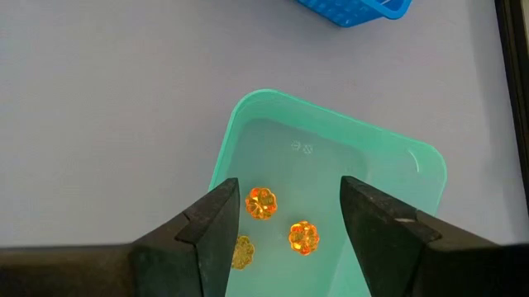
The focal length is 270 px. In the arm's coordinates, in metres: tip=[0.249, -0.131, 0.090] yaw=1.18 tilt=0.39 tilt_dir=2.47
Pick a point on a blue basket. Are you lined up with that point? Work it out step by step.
Blue basket: at (348, 12)
Spot straight below the gripper: (263, 175)
Error right in the picture ≈ 0.052 m
Error up in the picture ≈ 0.110 m
Picture right, in the arm's axes = (cos(yaw), sin(yaw)) = (cos(1.18), sin(1.18)) = (0.381, 0.925)
Picture up, in the arm's axes = (-sin(yaw), cos(yaw)) = (-0.925, 0.381)
Move = error right × picture right + error up × picture up = 0.052 × (0.381, 0.925) + 0.110 × (-0.925, 0.381) = (-0.082, 0.090) m
New position = tip + move = (0.249, -0.131) + (-0.082, 0.090) = (0.167, -0.041) m
Distance to move = √((-0.082)² + 0.090²) = 0.122 m
Lined up (within 0.02 m)? 0.122 ≥ 0.02, so no
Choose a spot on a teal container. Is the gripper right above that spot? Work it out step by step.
Teal container: at (294, 144)
Spot straight below the gripper: (263, 175)
Error right in the picture ≈ 0.023 m
Error up in the picture ≈ 0.023 m
Picture right, in the arm's axes = (cos(yaw), sin(yaw)) = (cos(1.18), sin(1.18)) = (0.381, 0.925)
Picture up, in the arm's axes = (-sin(yaw), cos(yaw)) = (-0.925, 0.381)
Move = error right × picture right + error up × picture up = 0.023 × (0.381, 0.925) + 0.023 × (-0.925, 0.381) = (-0.013, 0.030) m
New position = tip + move = (0.249, -0.131) + (-0.013, 0.030) = (0.236, -0.101) m
Distance to move = √((-0.013)² + 0.030²) = 0.033 m
Lined up (within 0.02 m)? 0.033 ≥ 0.02, so no
